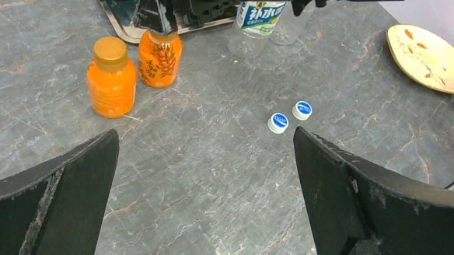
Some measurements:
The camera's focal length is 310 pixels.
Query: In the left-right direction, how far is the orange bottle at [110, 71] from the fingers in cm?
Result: 11.9 centimetres left
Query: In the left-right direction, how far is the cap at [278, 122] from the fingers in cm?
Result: 11.2 centimetres right
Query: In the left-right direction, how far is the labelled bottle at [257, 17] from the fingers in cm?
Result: 7.9 centimetres right
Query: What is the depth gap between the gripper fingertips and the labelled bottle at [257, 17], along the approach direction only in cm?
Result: 33.0 centimetres
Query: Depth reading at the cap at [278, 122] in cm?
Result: 48.6 centimetres
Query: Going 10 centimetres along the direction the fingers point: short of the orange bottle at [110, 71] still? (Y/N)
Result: Y
